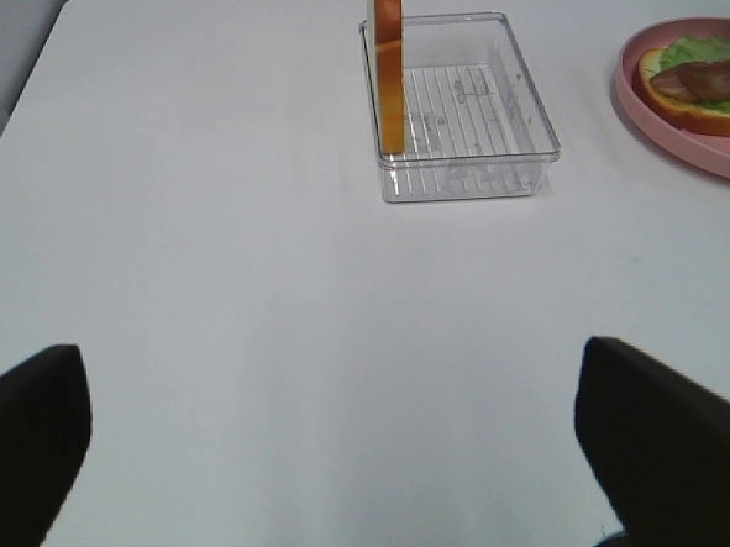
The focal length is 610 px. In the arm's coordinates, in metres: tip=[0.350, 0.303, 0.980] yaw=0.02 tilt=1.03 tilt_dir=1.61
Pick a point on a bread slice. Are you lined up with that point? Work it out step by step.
Bread slice: at (385, 19)
Going straight down, the gripper lands: below the image
Offset right in the image ≈ 0.038 m
Offset up in the image ≈ 0.334 m
Image right, in the arm's axes = (cos(yaw), sin(yaw)) = (cos(0.02), sin(0.02)) = (1.000, 0.020)
Image up, in the arm's axes = (-sin(yaw), cos(yaw)) = (-0.020, 1.000)
Move = offset right × image right + offset up × image up = 0.038 × (1.000, 0.020) + 0.334 × (-0.020, 1.000) = (0.031, 0.335) m
New position = tip + move = (0.350, 0.303) + (0.031, 0.335) = (0.381, 0.638) m
Distance to move = √(0.031² + 0.335²) = 0.336 m
Lined up (within 0.02 m)? 0.336 ≥ 0.02, so no
